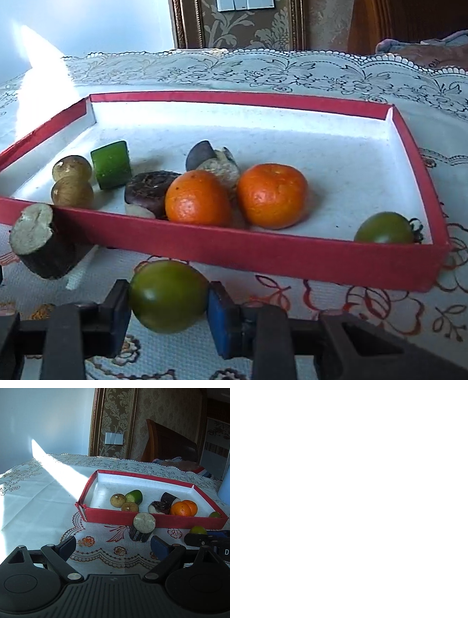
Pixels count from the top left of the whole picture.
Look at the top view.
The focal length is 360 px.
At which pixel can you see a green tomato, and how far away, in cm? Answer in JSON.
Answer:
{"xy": [384, 229], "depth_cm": 17.4}

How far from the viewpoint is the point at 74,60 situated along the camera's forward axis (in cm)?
70.1

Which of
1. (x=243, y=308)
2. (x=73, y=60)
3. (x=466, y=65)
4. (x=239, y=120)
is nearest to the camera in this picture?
(x=243, y=308)

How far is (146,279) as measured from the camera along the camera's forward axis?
0.128 meters

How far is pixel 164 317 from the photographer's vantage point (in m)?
0.125

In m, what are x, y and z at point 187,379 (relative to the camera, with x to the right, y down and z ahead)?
(-0.018, 0.082, 0.142)

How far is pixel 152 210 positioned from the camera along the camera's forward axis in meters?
0.214

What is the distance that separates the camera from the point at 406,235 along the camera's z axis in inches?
6.68

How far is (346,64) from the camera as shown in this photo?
1.769 feet

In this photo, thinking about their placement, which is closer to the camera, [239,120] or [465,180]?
[465,180]

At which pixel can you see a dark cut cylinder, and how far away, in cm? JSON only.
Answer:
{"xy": [43, 245], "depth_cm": 17.3}

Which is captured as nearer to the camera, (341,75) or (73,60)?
(341,75)

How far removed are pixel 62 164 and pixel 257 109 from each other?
180 mm

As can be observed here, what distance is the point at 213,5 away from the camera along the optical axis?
0.869 metres

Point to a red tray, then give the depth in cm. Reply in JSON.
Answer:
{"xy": [228, 245], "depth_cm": 17.9}

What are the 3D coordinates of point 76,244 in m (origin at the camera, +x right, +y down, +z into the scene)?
(-0.098, 0.034, 0.211)

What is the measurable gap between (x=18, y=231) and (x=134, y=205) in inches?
2.85

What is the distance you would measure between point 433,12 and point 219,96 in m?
1.302

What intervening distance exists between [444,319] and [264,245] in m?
0.105

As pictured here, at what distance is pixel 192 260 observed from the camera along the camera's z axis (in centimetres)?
19.8
